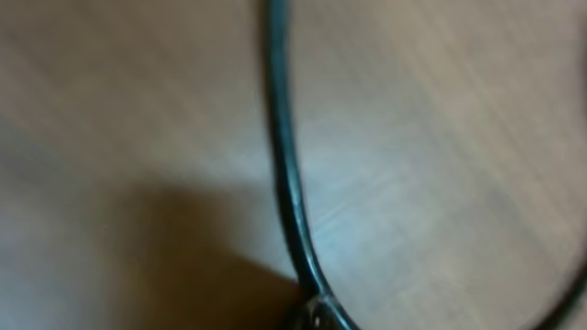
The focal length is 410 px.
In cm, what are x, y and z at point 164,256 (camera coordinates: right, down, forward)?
(-2.8, 2.0, 8.9)

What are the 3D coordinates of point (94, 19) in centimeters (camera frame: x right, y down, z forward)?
(-3.8, -2.8, 8.2)

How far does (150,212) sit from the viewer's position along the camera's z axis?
0.286ft

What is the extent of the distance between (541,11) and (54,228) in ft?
0.437

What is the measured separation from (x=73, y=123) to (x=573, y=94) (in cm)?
13.3

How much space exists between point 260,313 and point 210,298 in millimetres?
13

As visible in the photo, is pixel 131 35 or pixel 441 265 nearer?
pixel 131 35

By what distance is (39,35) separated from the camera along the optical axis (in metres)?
0.079

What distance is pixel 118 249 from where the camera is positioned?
0.086 meters

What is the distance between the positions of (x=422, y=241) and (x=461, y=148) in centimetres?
2.7

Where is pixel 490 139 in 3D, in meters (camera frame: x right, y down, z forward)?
(0.055, -0.007, 0.111)

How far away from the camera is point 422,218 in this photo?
0.351 feet

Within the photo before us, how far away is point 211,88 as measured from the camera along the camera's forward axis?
89 mm

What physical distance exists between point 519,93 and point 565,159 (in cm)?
2.8

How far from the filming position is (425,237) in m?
0.108

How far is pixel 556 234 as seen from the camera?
0.122m

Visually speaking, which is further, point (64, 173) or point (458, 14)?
point (458, 14)

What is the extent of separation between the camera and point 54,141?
0.081 metres

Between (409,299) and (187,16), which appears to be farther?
(409,299)

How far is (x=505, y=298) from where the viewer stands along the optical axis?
118mm
